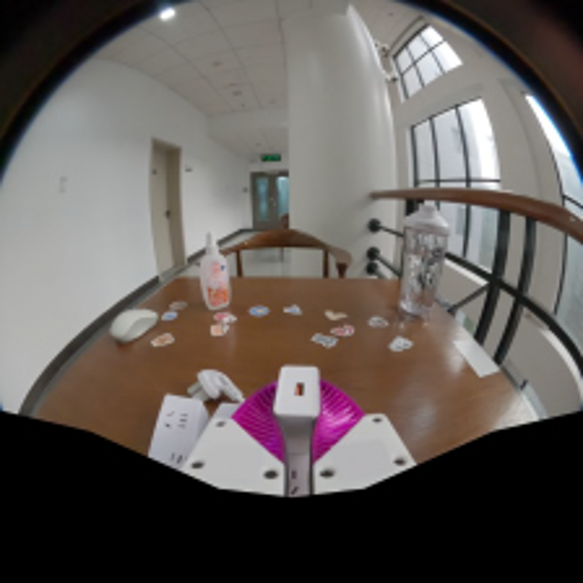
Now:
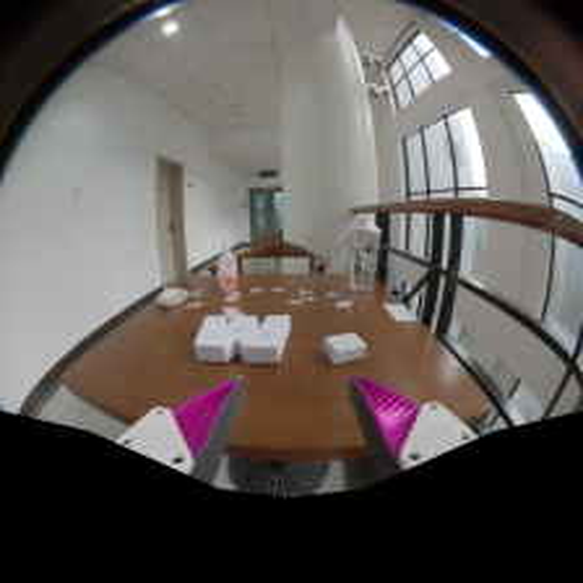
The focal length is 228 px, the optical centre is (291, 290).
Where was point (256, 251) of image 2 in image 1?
[259, 240]
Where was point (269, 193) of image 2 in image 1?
[272, 178]
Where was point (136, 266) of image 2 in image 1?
[129, 257]
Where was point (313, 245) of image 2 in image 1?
[326, 234]
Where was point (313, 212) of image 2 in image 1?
[325, 195]
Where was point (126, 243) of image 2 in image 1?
[117, 232]
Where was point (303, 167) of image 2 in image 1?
[313, 145]
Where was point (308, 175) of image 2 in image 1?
[320, 153]
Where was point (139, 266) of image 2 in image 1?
[131, 257]
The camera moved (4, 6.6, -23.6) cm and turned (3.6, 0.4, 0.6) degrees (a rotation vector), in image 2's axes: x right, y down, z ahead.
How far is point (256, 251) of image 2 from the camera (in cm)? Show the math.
Same point in image 1: (259, 240)
Lens distortion: small
With the camera's turn undone = (259, 240) rotated by (-3.6, -0.4, -0.6) degrees = (257, 255)
Disparity in y = 255 - 251 = 4 px, too small to triangulate
Estimated depth ~ 136.5 cm
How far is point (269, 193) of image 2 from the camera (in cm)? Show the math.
Same point in image 1: (272, 178)
Lens distortion: too large to triangulate
Estimated depth ~ 705.0 cm
